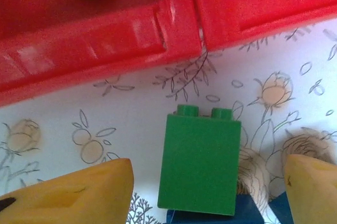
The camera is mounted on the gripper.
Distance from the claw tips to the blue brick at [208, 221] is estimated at 2.5 cm.
